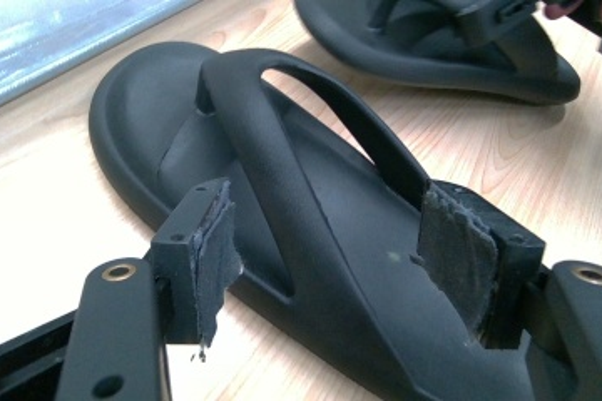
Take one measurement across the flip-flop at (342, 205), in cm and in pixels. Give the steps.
Actual size ~ 11.0 cm
Edges: (258, 310), (397, 139)
Size in pixels = sqrt((397 - 258)**2 + (310 - 139)**2) = 220 px
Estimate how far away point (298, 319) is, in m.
0.154
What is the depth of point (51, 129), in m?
0.199
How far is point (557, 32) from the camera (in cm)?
41.2
